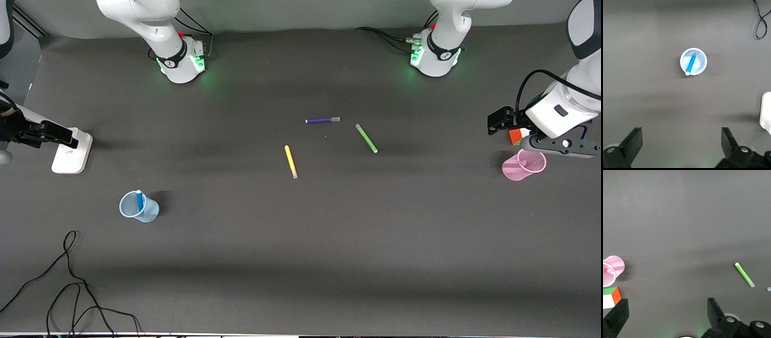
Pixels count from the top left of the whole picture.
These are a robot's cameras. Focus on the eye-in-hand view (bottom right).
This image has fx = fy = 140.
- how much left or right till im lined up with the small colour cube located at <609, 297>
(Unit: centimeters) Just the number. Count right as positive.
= -25.0
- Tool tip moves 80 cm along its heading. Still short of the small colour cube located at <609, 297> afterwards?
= no
